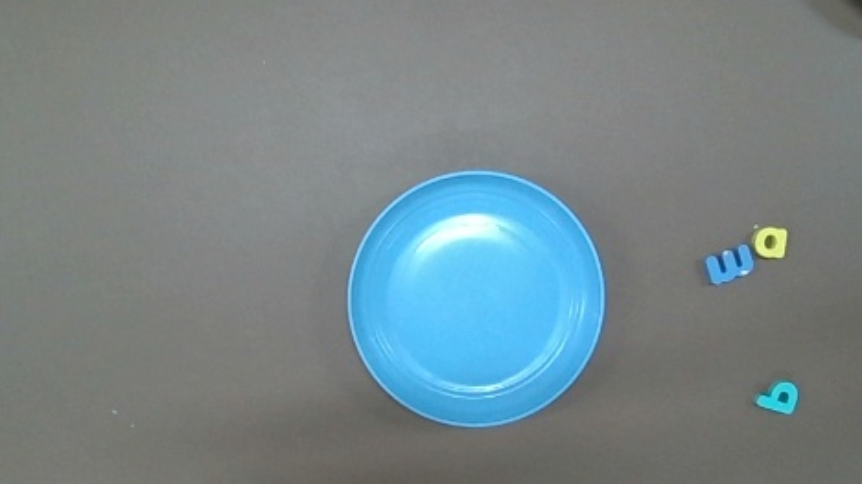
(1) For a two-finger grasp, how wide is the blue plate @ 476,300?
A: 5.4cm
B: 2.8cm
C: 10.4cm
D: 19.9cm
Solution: D
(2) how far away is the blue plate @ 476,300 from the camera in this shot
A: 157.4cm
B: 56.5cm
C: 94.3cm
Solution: B
